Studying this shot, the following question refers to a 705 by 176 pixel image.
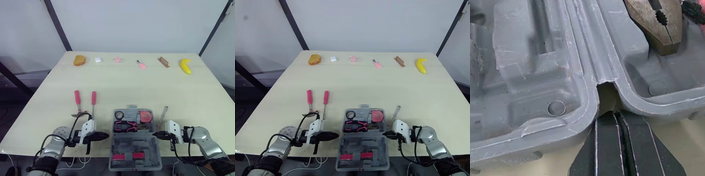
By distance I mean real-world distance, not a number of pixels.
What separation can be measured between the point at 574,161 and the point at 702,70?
0.260ft

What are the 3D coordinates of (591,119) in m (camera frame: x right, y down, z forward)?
(0.001, 0.011, 0.078)

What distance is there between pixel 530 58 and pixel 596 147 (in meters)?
0.055

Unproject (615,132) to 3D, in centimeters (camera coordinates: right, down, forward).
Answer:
(0.9, 1.4, 7.6)

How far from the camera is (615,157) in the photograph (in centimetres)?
6.4

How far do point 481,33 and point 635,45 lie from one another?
81 millimetres

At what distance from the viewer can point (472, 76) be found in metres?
0.107

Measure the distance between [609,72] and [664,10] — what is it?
5.1 centimetres

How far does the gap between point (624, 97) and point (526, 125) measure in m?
0.035

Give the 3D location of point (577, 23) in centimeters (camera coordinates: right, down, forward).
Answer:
(-0.4, -2.8, 10.7)

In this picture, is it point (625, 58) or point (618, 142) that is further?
point (625, 58)

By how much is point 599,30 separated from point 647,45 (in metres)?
0.022

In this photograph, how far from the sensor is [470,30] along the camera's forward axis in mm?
124

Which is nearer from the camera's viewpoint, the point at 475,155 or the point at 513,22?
the point at 475,155

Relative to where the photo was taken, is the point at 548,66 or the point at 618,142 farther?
the point at 548,66

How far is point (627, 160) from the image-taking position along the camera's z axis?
2.56 inches

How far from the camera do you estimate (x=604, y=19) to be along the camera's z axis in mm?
108

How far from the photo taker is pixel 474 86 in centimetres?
10.9

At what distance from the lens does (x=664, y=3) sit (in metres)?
0.119

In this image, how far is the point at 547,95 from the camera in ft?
0.370

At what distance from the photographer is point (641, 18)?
116mm
